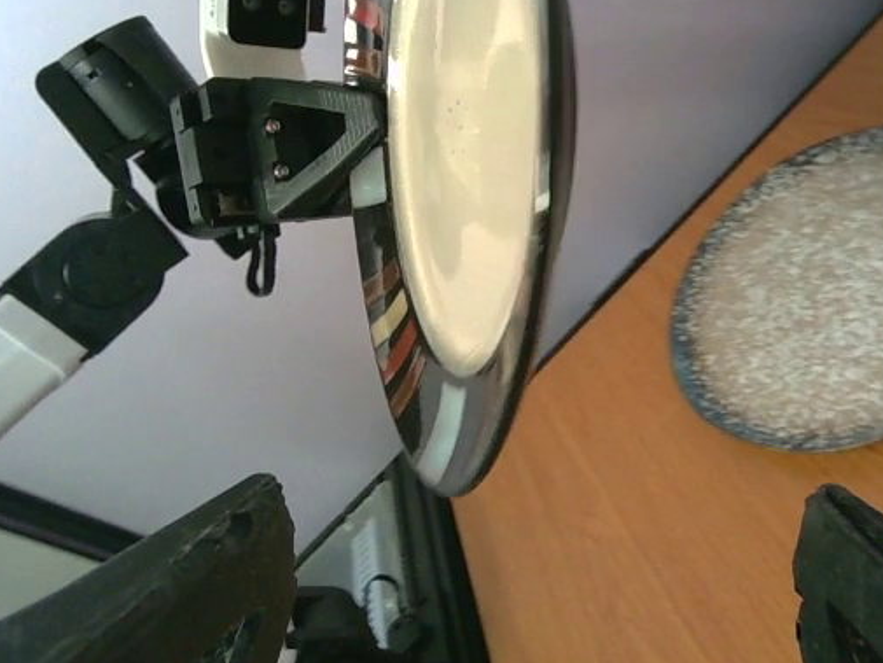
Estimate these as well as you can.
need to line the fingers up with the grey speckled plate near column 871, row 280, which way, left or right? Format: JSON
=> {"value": "right"}
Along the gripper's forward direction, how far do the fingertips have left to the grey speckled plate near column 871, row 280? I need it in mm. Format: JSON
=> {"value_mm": 351}
